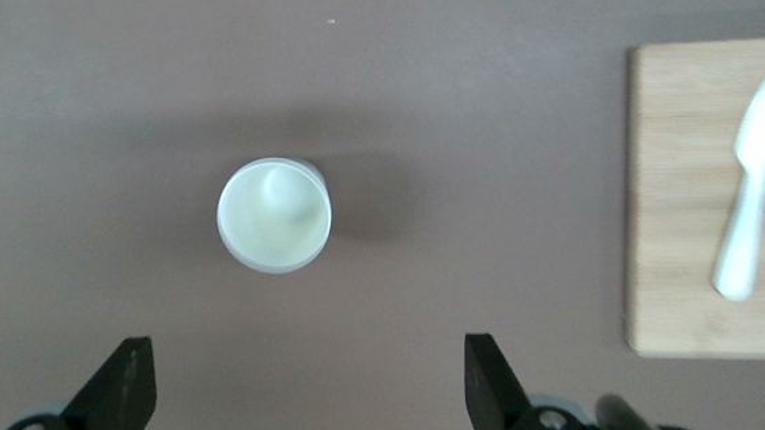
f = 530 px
Which way and how far, on each of its three axes, should the hand travel to reach the wooden cutting board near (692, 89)?

27.0 cm right, 8.0 cm up, 22.9 cm forward

Please find the distance between the white knife near (756, 136) and the gripper's fingertips.

38.9 cm

